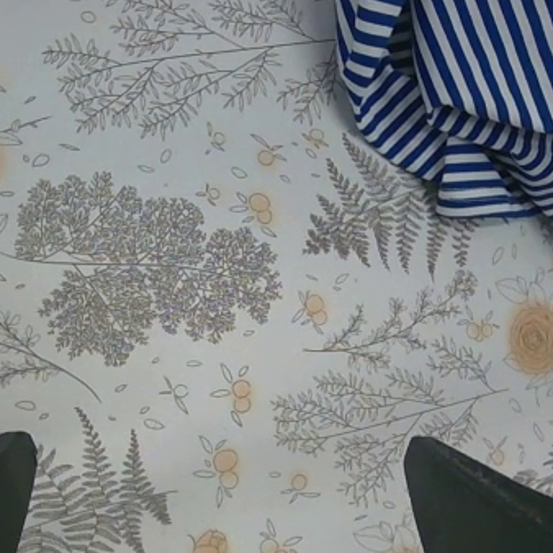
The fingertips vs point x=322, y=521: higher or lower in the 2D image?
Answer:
higher
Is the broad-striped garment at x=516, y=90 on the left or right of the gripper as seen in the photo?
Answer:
right
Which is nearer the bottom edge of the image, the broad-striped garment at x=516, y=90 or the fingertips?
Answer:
the fingertips
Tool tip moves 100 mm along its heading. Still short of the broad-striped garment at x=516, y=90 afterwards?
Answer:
yes
